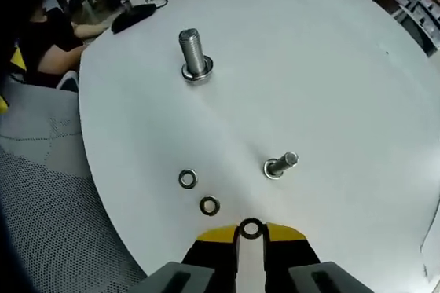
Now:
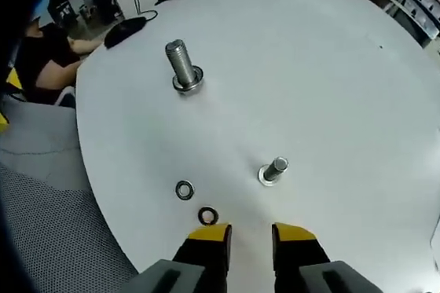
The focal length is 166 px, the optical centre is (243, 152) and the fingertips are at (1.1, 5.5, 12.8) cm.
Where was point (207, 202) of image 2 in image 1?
[210, 192]
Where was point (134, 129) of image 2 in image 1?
[139, 116]
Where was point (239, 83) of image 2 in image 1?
[247, 76]
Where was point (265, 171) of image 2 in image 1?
[270, 165]
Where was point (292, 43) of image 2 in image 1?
[300, 40]
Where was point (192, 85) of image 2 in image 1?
[202, 75]
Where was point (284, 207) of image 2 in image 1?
[288, 203]
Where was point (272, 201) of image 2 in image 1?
[276, 196]
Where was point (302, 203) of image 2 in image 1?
[304, 198]
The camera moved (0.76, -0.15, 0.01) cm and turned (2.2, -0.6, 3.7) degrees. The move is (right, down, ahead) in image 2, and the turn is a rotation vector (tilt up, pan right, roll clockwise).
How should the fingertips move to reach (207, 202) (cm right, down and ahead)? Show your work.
Same point in image 1: (210, 192)
Lens distortion: small
With the camera's turn undone = (210, 192) rotated by (-2.2, 0.6, -3.7) degrees = (214, 201)
Disparity in x = 214 - 207 = 7 px, too small to triangulate
Depth by eye: about 15.0 cm
Right of the camera: about -3.4 cm
Down from the camera: about 4.8 cm
From the fingertips = (right, down, depth) - fingertips = (-3.4, 4.8, 15.0) - (1.1, 5.5, 12.8) = (-4.5, -0.7, 2.2) cm
Between the fingers? no
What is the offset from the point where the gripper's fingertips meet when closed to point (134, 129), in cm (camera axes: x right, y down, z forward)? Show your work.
Same point in image 1: (139, 116)
Lens distortion: too large to triangulate
Depth by eye: about 17.1 cm
Right of the camera: about -13.4 cm
Down from the camera: about -2.8 cm
From the fingertips = (right, down, depth) - fingertips = (-13.4, -2.8, 17.1) - (1.1, 5.5, 12.8) = (-14.5, -8.3, 4.3) cm
Between the fingers? no
